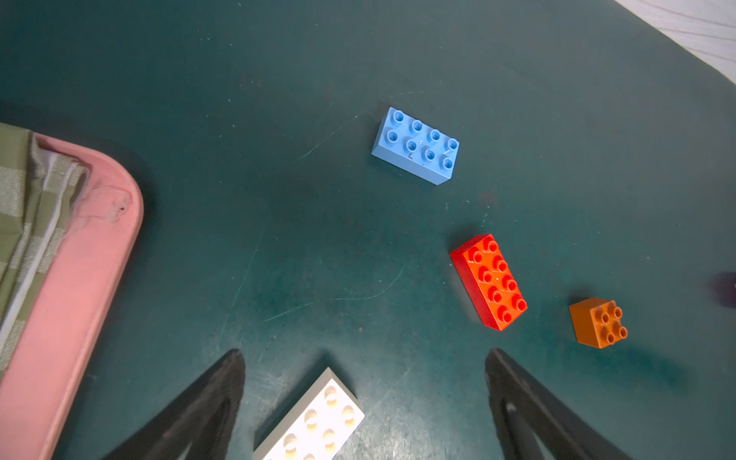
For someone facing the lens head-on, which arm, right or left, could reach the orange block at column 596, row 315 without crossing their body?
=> left
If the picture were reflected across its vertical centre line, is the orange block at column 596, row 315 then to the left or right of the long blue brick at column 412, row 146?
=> left
